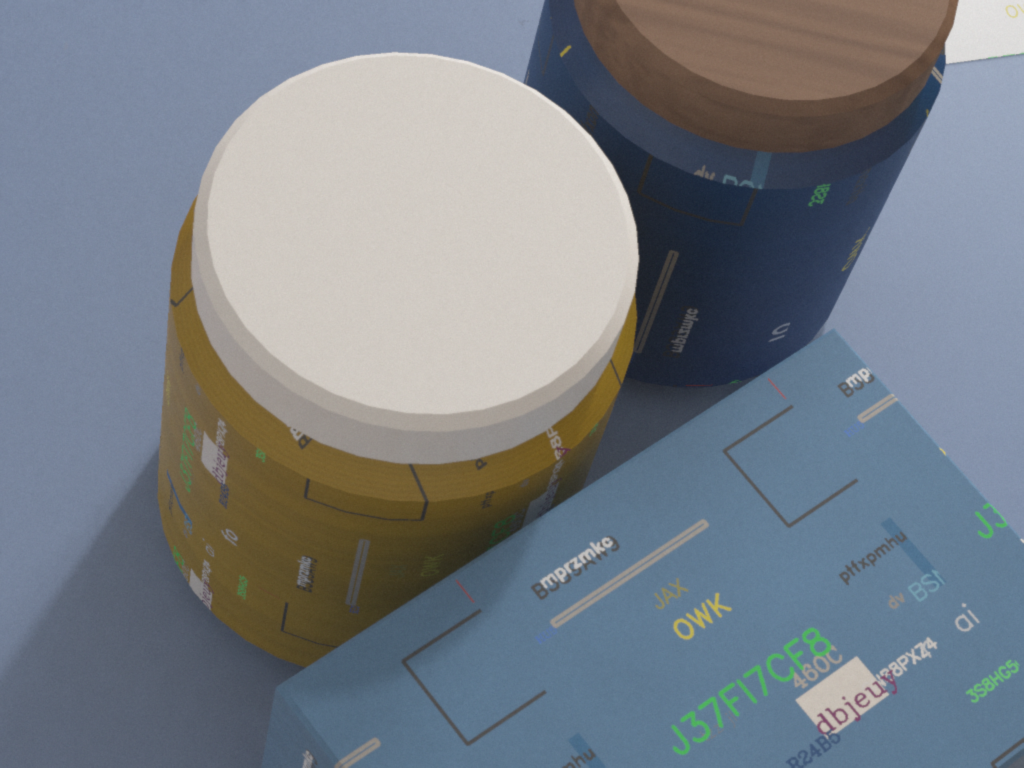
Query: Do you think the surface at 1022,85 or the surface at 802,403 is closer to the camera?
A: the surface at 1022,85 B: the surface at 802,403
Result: B
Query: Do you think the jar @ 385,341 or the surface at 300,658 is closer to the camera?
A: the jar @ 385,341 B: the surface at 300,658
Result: A
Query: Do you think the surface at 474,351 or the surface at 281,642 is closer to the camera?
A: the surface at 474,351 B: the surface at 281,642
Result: A
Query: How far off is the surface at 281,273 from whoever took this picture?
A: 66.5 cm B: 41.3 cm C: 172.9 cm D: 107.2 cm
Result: B
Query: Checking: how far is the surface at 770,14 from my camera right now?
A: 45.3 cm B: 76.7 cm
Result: A
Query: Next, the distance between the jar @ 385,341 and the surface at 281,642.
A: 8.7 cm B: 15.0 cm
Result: A
